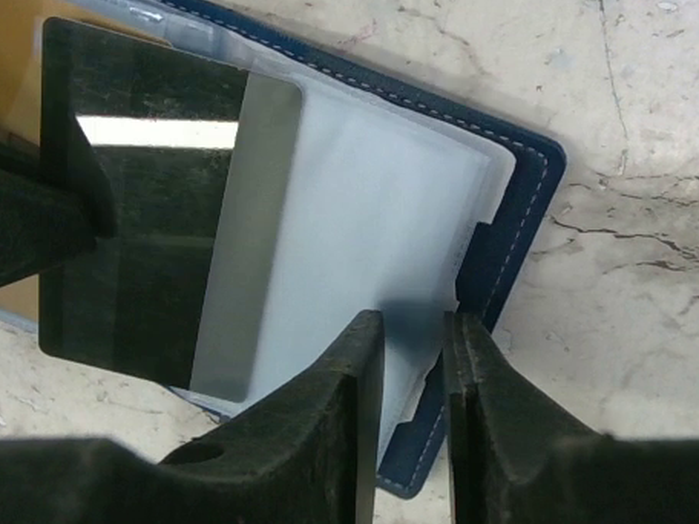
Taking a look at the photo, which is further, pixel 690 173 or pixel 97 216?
pixel 97 216

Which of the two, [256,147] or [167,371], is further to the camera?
[167,371]

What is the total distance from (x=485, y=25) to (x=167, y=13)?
6.7 centimetres

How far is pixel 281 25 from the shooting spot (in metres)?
0.144

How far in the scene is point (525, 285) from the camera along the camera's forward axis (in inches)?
5.97

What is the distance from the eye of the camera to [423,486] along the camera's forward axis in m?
0.186

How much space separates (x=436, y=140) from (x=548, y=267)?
4.0 centimetres

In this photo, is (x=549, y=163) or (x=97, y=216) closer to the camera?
(x=549, y=163)

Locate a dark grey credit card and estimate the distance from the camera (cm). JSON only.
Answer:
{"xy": [137, 224], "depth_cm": 16.1}

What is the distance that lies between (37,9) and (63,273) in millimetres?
60

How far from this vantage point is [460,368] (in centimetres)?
10.8

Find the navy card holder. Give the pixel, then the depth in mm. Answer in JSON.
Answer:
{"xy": [528, 178], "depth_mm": 139}

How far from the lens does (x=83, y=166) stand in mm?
158

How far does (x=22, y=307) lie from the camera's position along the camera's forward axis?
184 mm

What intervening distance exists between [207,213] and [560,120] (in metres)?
0.082

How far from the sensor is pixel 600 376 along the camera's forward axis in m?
0.156

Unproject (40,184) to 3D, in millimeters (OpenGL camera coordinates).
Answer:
(-65, 17, -152)

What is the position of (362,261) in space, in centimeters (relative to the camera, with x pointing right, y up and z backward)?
(0.4, 0.0, -15.5)

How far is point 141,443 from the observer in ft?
0.696
